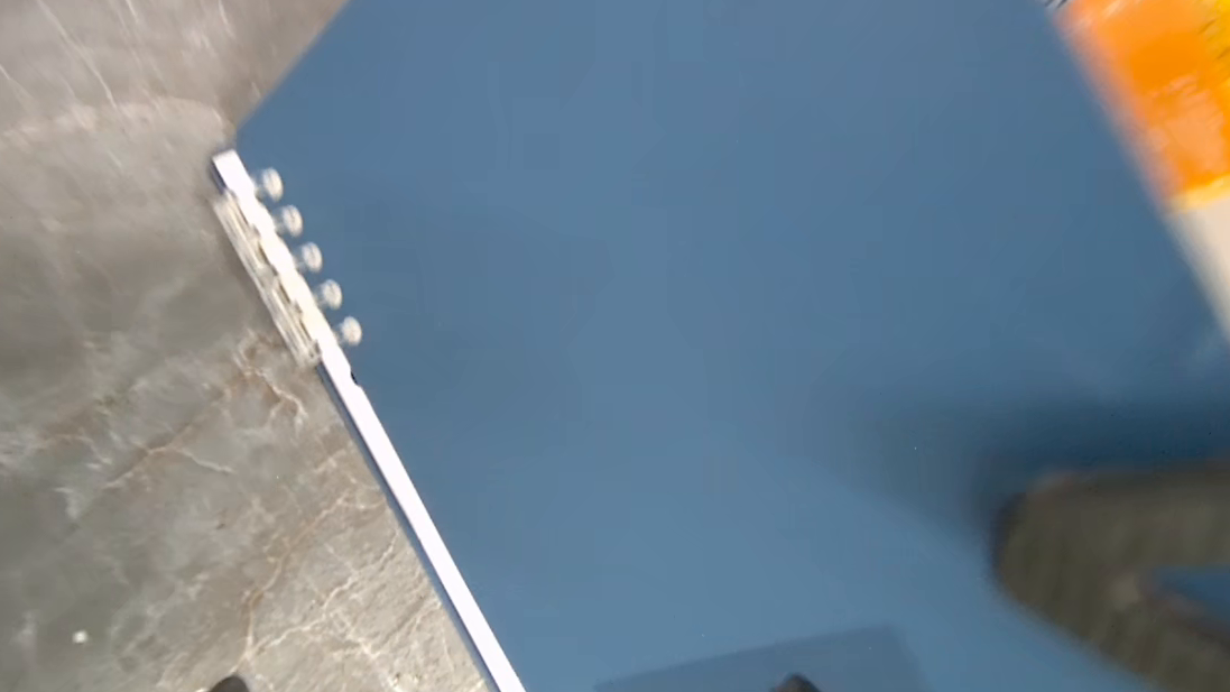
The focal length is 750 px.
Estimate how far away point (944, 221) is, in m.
0.108
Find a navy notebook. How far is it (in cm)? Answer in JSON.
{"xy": [706, 242], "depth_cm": 12.6}
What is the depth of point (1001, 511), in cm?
11.4
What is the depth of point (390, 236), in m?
0.161
